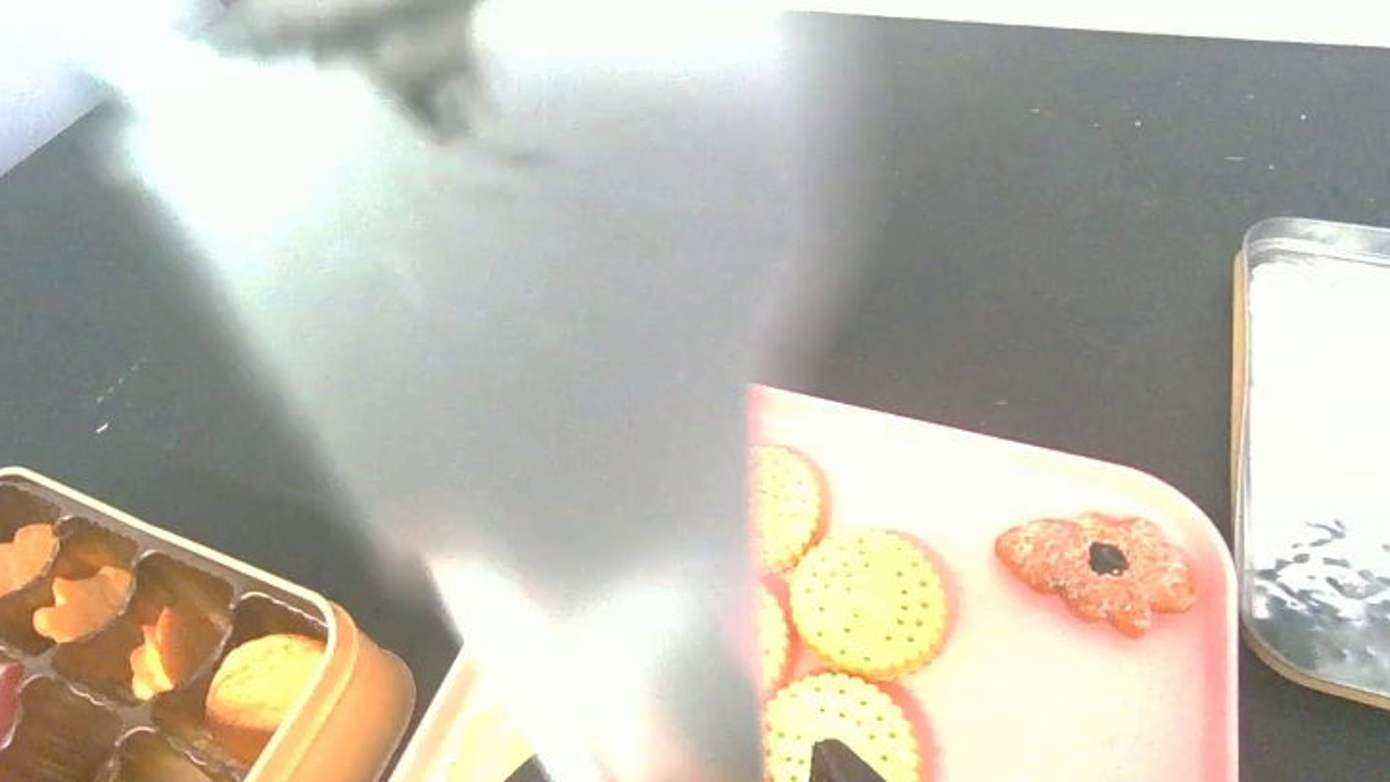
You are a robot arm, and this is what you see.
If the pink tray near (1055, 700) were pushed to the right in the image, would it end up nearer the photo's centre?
no
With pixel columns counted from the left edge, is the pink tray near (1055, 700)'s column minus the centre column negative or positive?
positive
